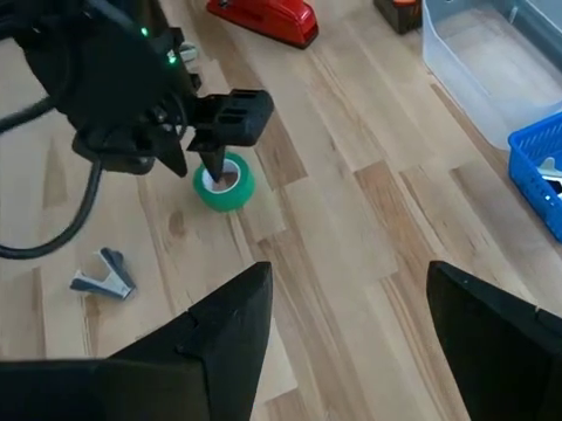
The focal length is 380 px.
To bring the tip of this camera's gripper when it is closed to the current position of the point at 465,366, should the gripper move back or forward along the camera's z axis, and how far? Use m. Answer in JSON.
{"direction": "back", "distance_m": 0.027}

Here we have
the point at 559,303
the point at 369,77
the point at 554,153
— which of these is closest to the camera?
the point at 559,303

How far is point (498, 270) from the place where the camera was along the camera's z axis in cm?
33.5

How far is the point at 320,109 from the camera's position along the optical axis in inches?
18.06

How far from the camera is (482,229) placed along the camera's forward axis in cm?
35.5

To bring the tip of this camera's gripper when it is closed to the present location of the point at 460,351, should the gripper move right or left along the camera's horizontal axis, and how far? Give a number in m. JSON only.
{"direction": "right", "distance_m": 0.019}

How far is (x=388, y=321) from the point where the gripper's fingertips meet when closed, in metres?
0.259

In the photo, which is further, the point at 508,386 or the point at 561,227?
the point at 561,227

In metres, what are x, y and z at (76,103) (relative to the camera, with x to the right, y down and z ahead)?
(-0.125, -0.066, 0.245)

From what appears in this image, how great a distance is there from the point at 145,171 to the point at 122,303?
6.80 inches

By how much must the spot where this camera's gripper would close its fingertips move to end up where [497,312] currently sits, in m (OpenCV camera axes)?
(0.020, 0.001, -0.039)

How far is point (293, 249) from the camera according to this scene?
0.390m

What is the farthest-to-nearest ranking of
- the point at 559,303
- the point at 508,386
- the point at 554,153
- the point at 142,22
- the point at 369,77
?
the point at 369,77 → the point at 554,153 → the point at 559,303 → the point at 142,22 → the point at 508,386

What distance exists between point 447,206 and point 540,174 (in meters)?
0.089

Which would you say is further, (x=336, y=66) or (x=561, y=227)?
(x=336, y=66)

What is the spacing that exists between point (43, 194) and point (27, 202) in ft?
0.070

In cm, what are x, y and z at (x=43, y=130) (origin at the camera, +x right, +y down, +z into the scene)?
(-31.6, -10.8, 53.7)

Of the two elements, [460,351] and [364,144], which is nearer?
[460,351]

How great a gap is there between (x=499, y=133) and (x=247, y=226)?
0.281 meters

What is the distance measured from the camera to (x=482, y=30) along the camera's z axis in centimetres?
45.6

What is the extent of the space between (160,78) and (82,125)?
6.9cm

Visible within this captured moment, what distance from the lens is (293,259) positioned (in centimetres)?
38.6

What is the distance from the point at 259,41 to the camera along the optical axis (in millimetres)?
531

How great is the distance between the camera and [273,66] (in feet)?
1.659

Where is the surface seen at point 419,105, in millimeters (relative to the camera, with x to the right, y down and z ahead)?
(164, -124, 431)

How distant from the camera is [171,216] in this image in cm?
43.8

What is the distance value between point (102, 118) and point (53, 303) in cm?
26.0
